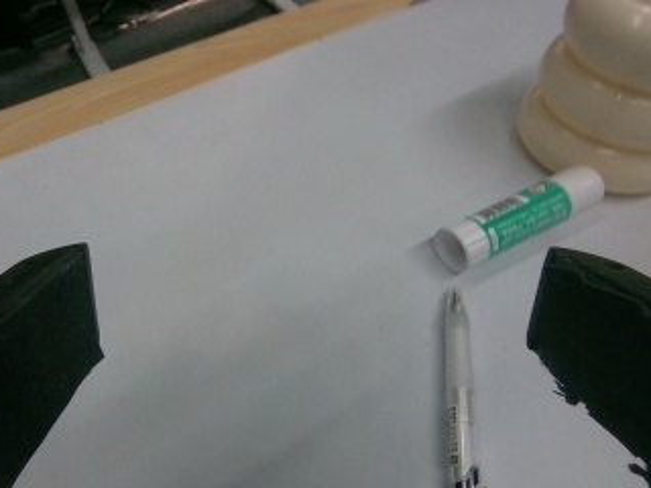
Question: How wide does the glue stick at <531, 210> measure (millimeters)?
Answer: 22 millimeters

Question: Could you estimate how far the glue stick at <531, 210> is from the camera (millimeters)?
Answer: 230 millimeters

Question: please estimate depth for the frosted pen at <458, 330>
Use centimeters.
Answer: 20.7 centimeters

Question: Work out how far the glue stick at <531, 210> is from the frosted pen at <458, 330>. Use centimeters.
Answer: 7.9 centimeters

